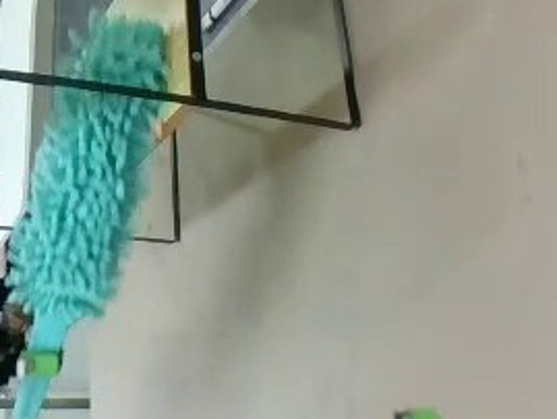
- For this image, determine the depth of point <363, 144>. Give it in meters. Digits only.
= 0.630
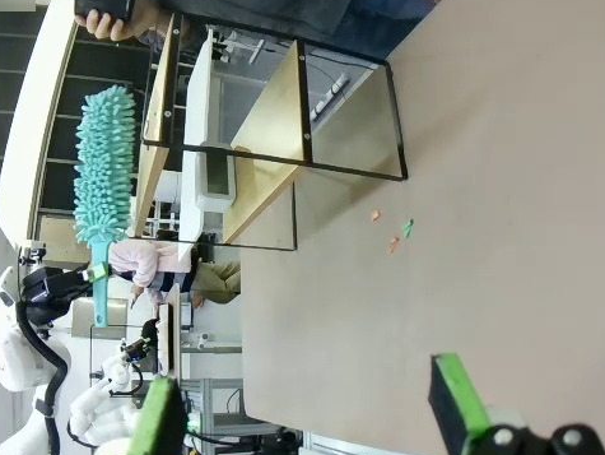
- For this image, determine the depth of point <567, 219>. Give it in meters. Digits only.
= 0.382
